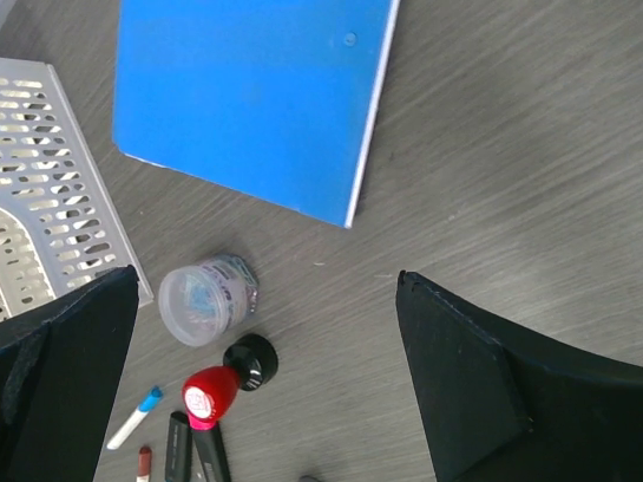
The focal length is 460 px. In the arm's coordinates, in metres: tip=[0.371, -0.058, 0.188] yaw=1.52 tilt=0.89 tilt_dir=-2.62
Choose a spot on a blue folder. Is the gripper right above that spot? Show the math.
Blue folder: pixel (255, 41)
Spot straight below the gripper: (417, 217)
Gap right in the picture ≈ -0.113 m
Gap up in the picture ≈ 0.115 m
Picture right, in the arm's axes = (cos(yaw), sin(yaw)) = (cos(1.52), sin(1.52)) = (0.051, 0.999)
Picture up, in the arm's axes = (-sin(yaw), cos(yaw)) = (-0.999, 0.051)
Move = gap right × picture right + gap up × picture up = -0.113 × (0.051, 0.999) + 0.115 × (-0.999, 0.051) = (-0.121, -0.107) m
New position = tip + move = (0.371, -0.058) + (-0.121, -0.107) = (0.250, -0.165) m
Distance to move = √((-0.121)² + (-0.107)²) = 0.162 m
Lined up (within 0.02 m)? 0.162 ≥ 0.02, so no
